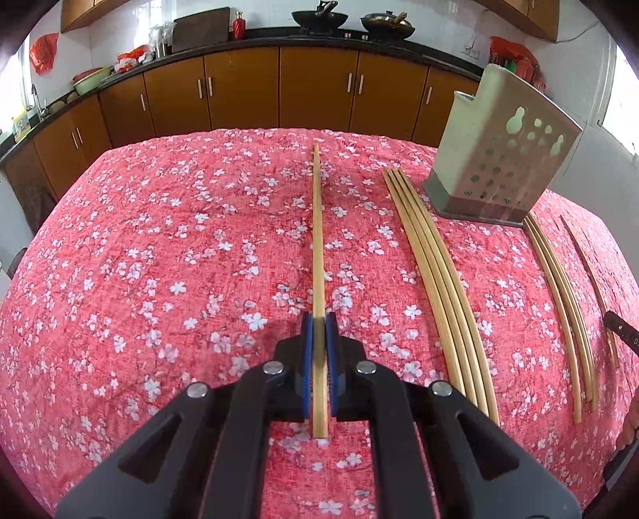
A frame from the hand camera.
In this image, is the surface at [427, 171] over 20 inches away from the camera? Write 1 for yes and 0 for no.
Answer:
0
depth from camera for the surface at [403, 127]
Give it in inches. Leave out the unit.
Answer:
46.1
Depth reading at the surface at [511, 131] in inches? Leave out the unit.
Answer:
4.8
Which is closer: the surface at [141, 240], the surface at [299, 60]?
Answer:
surface at [141, 240]
Are the camera and the surface at [414, 96] separated by more than 90 inches? Write 1 for yes and 0 for no.
Answer:
0
How far does the surface at [466, 359] lie from the point of view of this shot in inches? Leave out the unit.
Answer:
4.5
